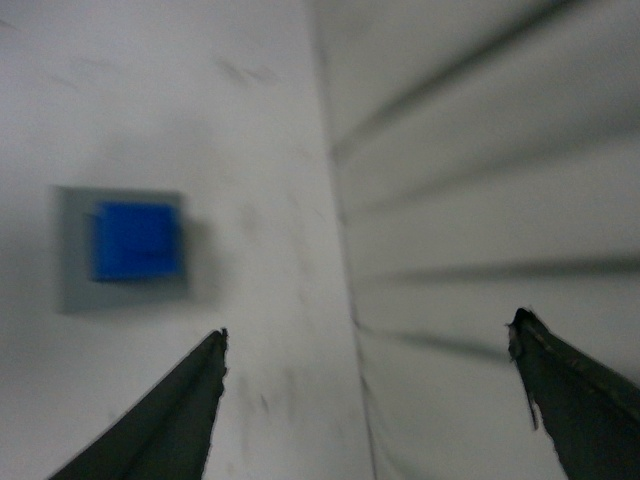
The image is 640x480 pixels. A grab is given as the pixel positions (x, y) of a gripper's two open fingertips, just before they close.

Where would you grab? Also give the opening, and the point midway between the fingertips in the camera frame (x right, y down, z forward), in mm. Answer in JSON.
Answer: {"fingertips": [[73, 244], [182, 243]], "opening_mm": 77, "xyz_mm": [-145, 0, 304]}

